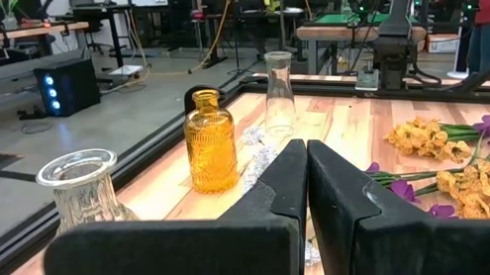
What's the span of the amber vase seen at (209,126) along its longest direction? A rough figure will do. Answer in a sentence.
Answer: I'd say 13 centimetres.
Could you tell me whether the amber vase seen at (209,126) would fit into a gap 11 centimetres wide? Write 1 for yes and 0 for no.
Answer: 1
